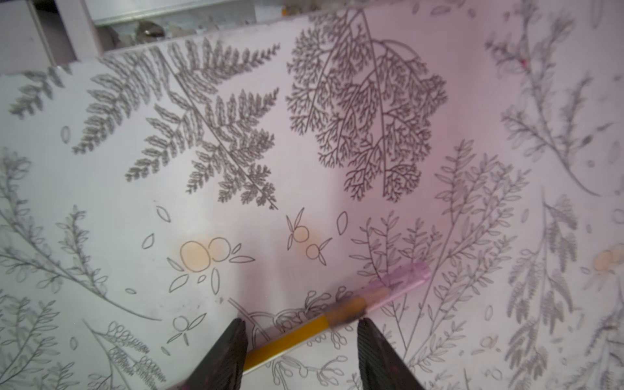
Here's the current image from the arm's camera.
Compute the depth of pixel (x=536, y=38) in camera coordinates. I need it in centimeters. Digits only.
7.7
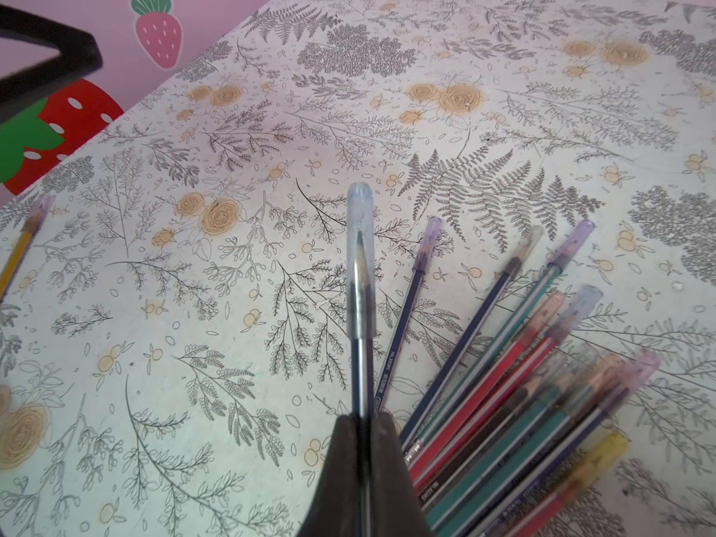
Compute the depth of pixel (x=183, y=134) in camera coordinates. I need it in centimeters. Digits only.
35.0
